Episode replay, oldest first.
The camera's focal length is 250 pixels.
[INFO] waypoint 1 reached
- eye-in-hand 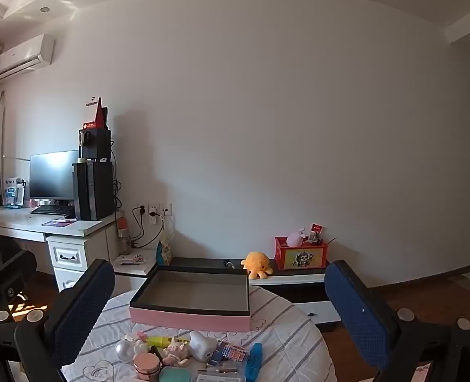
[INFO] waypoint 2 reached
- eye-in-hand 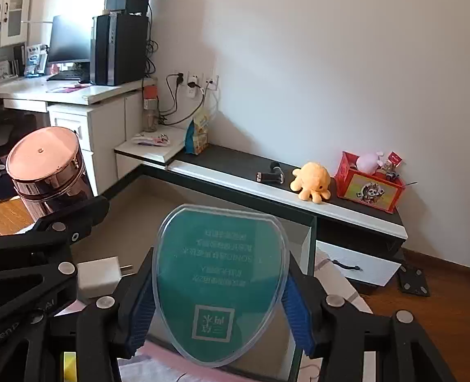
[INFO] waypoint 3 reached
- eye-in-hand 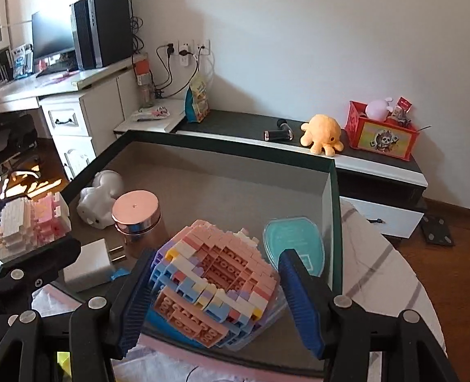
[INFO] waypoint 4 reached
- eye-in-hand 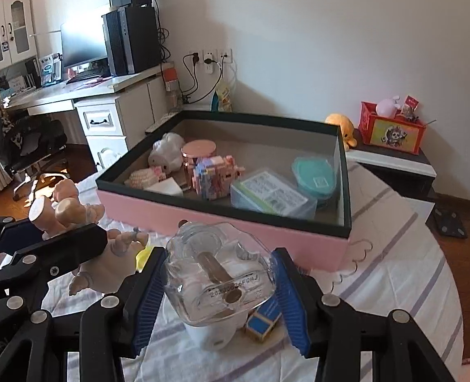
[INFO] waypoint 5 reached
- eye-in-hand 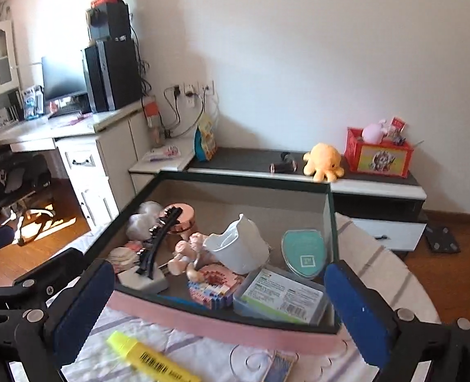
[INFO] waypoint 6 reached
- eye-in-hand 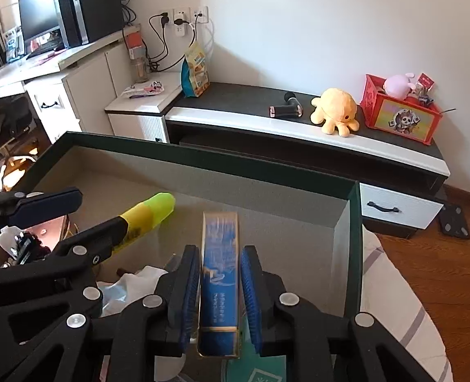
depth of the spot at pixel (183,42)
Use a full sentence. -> The spot at pixel (183,42) has a depth from the camera of 1.03 m.
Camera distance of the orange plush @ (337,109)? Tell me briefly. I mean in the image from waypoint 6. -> The orange plush @ (337,109) sits 0.82 m from the camera.
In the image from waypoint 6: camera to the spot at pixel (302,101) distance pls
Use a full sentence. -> The spot at pixel (302,101) lies at roughly 1.02 m from the camera.
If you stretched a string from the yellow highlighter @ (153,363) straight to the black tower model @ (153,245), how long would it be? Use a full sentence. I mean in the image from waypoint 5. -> The actual distance between the yellow highlighter @ (153,363) and the black tower model @ (153,245) is close to 0.13 m.
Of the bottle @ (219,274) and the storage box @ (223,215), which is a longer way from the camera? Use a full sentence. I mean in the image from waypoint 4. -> Between the bottle @ (219,274) and the storage box @ (223,215), the one lying at greater depth is the storage box.
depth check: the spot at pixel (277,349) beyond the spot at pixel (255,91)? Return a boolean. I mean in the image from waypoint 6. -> False
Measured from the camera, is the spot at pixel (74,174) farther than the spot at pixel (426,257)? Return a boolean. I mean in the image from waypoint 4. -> True
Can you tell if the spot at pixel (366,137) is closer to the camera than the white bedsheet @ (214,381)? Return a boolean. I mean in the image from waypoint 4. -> False
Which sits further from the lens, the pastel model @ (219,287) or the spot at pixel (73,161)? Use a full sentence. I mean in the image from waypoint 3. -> Of the pair the spot at pixel (73,161) and the pastel model @ (219,287), the one farther out is the spot at pixel (73,161).
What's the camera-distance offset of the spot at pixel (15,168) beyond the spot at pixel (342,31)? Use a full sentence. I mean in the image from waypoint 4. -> The difference in camera distance, the spot at pixel (15,168) minus the spot at pixel (342,31), is 0.26 m.
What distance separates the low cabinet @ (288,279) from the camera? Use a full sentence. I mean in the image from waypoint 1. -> The low cabinet @ (288,279) appears at a camera distance of 1.44 m.
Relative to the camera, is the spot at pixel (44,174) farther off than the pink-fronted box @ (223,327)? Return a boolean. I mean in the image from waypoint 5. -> True
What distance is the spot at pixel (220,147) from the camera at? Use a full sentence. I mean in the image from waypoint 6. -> Looking through the camera, the spot at pixel (220,147) is about 0.95 m away.
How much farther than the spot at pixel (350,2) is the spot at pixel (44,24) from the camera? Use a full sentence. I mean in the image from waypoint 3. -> Subtracting the depth of the spot at pixel (350,2) from that of the spot at pixel (44,24) gives 0.14 m.
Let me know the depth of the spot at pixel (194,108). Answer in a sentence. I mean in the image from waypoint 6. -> The distance from the camera to the spot at pixel (194,108) comes out to 0.98 m.
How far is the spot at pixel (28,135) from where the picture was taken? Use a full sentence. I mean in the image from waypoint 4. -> The camera is separated from the spot at pixel (28,135) by 1.27 m.
